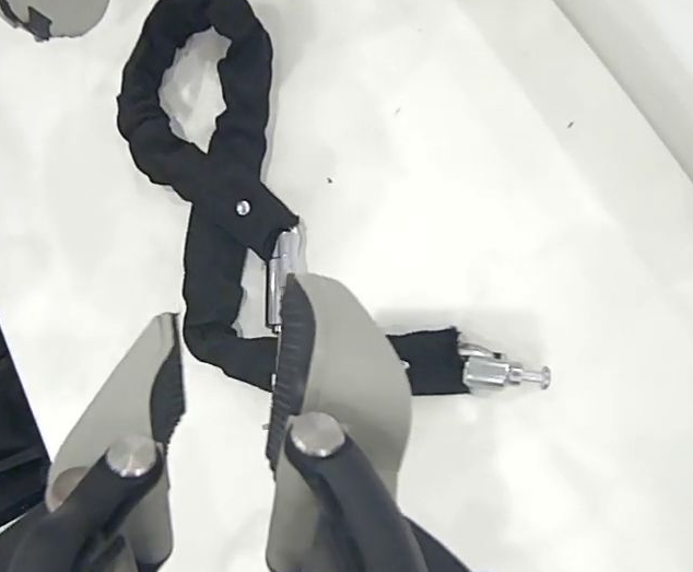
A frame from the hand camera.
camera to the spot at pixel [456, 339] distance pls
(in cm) 25.8
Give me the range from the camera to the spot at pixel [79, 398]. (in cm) 29.8
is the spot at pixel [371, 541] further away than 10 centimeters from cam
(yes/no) No
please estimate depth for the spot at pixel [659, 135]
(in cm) 26.0
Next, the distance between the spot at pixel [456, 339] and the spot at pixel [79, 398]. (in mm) 225
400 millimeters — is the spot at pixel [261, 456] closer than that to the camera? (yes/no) Yes
